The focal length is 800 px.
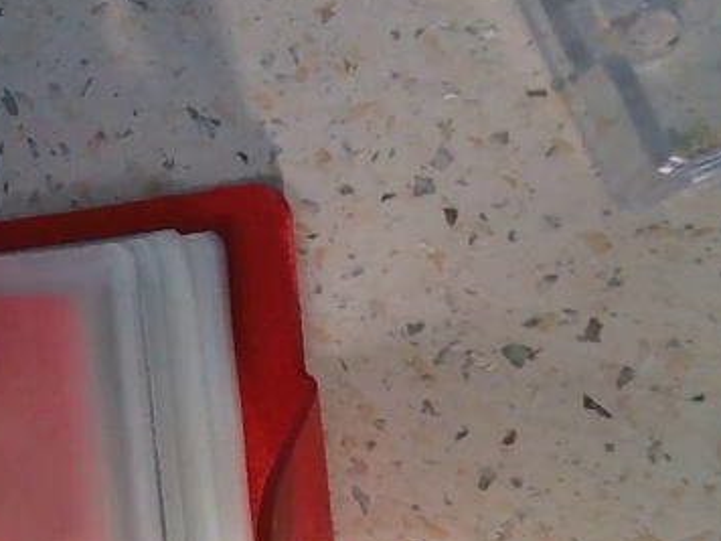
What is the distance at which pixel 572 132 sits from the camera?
0.352 ft

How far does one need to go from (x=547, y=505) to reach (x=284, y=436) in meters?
0.040

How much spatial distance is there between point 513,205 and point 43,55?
8.4 centimetres

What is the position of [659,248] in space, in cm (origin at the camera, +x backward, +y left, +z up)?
(-10.4, -3.7, 0.2)

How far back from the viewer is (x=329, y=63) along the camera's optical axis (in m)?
0.118

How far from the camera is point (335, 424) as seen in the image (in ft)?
0.395

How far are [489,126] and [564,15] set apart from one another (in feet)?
0.052

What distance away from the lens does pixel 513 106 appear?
4.32 inches

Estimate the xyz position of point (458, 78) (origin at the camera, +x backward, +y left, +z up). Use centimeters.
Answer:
(-11.2, -1.3, 2.6)

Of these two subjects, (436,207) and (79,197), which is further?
(79,197)

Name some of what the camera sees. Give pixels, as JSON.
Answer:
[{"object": "clear tray", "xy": [689, 19]}]

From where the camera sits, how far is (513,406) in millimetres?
111

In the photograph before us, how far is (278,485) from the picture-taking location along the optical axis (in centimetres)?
11.5

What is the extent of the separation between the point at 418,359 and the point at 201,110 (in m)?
0.051

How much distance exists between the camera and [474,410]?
0.113 m

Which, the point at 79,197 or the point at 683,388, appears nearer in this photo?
the point at 683,388

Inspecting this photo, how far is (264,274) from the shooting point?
12.1 centimetres
